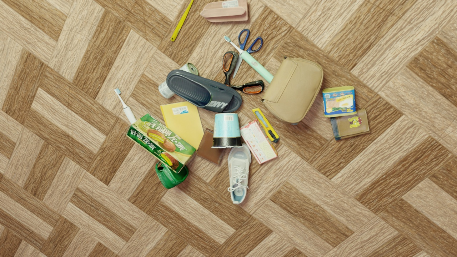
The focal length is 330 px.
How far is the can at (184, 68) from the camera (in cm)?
114.2
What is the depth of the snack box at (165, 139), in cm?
121.5
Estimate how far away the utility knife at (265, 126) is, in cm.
115.8
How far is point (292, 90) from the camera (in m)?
0.97
